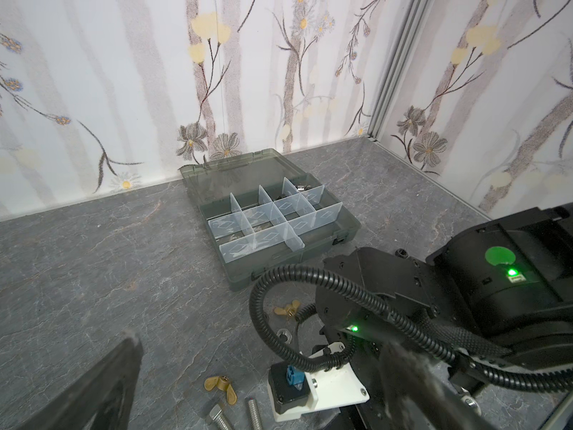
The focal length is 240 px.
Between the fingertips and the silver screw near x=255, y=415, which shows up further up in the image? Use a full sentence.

In the image, the fingertips appear further up.

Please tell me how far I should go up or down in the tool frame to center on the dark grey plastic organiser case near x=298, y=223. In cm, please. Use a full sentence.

In the gripper's own frame, the vertical correction needed to align with the dark grey plastic organiser case near x=298, y=223 is 16.1 cm down.

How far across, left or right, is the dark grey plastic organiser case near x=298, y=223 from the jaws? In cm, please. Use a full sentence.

The left/right gap between the gripper fingers and the dark grey plastic organiser case measures 8.8 cm to the right.

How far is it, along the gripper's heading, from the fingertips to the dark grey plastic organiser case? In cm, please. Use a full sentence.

Projected onto the approach axis, the distance from the fingertips to the dark grey plastic organiser case comes to 38.5 cm.

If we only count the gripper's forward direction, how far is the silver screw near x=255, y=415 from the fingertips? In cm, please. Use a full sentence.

The remaining forward travel before the fingers are even with the silver screw near x=255, y=415 is 10.5 cm.

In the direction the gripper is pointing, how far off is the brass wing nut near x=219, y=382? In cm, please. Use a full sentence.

Along the tool axis, the brass wing nut near x=219, y=382 sits beyond the tool tip by 13.5 cm.

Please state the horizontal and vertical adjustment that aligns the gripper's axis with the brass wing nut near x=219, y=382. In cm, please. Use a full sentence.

In gripper coordinates, pointing the fingers straight at the brass wing nut near x=219, y=382 calls for a shift of 5.3 cm to the left and 25.6 cm down.

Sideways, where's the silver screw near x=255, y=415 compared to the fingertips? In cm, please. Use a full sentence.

With respect to the gripper tips, the lateral displacement of the silver screw near x=255, y=415 is 0.4 cm to the left.

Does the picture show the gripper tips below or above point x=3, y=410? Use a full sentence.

The gripper tips appear above point x=3, y=410 in the picture.

